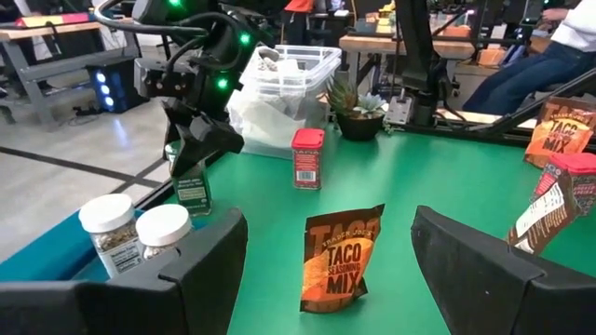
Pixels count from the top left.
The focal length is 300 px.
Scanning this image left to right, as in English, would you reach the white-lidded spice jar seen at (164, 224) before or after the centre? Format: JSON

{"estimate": "before"}

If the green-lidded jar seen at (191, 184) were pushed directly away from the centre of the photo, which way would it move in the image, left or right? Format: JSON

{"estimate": "left"}

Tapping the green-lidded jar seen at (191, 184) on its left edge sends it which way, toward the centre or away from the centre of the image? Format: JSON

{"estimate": "toward the centre"}

